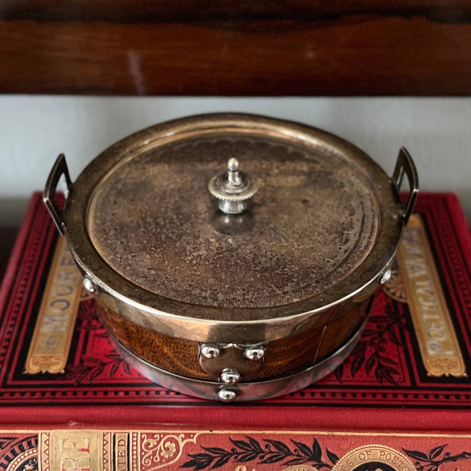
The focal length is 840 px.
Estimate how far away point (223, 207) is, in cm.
42.6
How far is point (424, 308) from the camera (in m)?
0.470
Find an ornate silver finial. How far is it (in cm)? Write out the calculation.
Pixel: (232, 189)
Endpoints: (232, 157), (233, 213)
Apparent size = √((233 - 232)² + (213 - 157)²) = 56 px
Real size ≈ 2.8 cm
Distance = focal length · real size / apparent size = 840 · 2.8 / 56 = 42.0 cm
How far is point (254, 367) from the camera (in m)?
0.395
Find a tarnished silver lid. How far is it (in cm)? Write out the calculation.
Pixel: (222, 250)
Endpoints: (64, 220), (403, 220)
Apparent size = 403 - 64 = 339 px
Real size ≈ 17.1 cm
Distance = focal length · real size / apparent size = 840 · 17.1 / 339 = 42.4 cm
